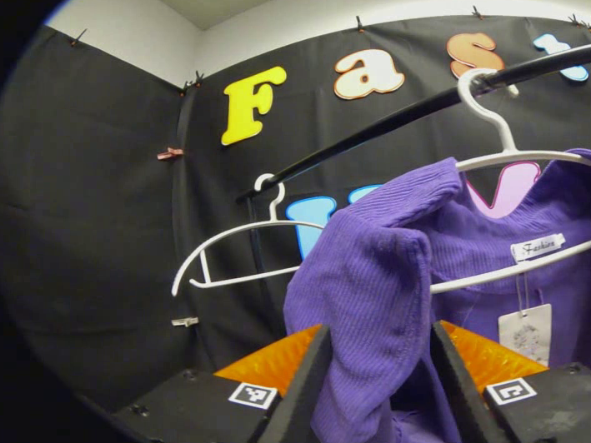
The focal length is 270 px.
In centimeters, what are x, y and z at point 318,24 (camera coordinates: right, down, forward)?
(2.5, -123.9, 111.5)

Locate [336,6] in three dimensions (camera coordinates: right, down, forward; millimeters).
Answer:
(109, -1459, 1100)

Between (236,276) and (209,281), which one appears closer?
(209,281)

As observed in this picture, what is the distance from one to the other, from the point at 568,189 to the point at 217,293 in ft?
3.354

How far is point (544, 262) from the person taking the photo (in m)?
0.147

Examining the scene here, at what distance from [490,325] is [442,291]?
0.068 m

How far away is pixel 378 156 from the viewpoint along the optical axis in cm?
70.2

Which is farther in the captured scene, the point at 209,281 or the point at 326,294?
the point at 209,281

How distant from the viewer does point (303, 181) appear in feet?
2.628

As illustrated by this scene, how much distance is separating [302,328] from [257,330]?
82.5 cm

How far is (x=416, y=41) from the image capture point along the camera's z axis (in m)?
0.670

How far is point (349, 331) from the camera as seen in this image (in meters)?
0.135

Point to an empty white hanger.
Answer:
(235, 254)

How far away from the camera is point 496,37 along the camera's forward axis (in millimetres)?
527

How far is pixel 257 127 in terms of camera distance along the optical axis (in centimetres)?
88.7

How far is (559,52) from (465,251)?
21.0 centimetres

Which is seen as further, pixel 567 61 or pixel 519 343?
pixel 519 343

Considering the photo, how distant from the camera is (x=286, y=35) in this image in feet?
3.944
